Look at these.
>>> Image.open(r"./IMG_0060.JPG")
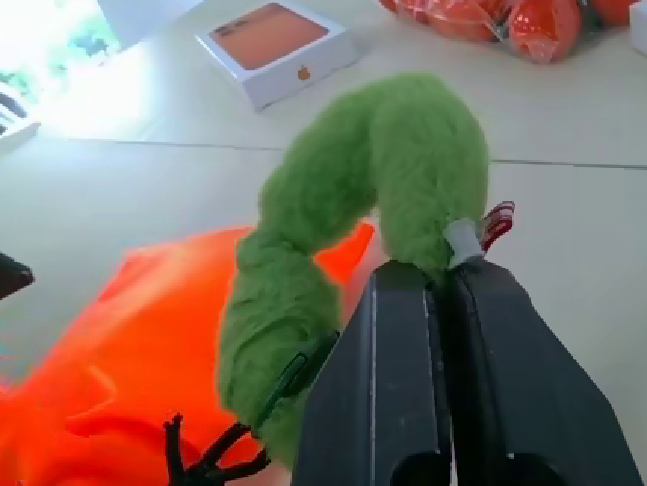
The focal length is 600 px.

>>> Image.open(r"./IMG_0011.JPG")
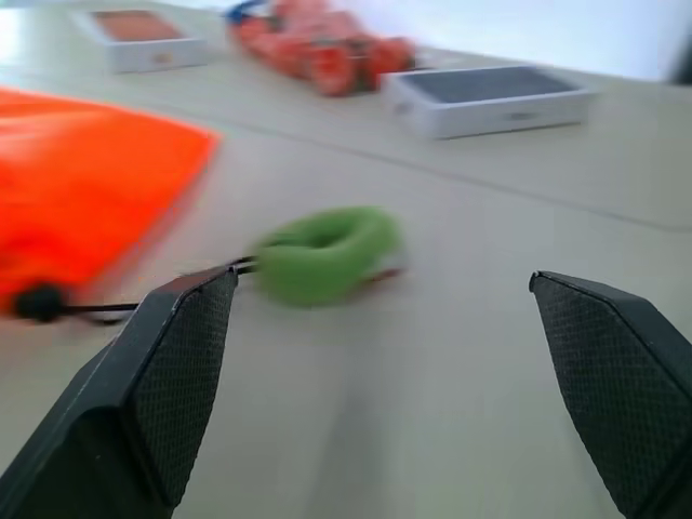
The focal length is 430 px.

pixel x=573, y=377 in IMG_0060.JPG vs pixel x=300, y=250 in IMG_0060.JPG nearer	Pixel x=573, y=377 in IMG_0060.JPG
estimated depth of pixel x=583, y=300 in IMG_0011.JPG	3.2 in
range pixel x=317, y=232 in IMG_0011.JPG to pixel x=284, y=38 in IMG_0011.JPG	13.4 in
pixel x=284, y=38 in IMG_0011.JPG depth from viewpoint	18.0 in
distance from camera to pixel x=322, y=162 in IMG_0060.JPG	4.5 in
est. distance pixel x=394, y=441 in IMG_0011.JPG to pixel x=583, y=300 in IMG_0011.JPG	3.1 in
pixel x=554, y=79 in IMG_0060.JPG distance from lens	13.3 in
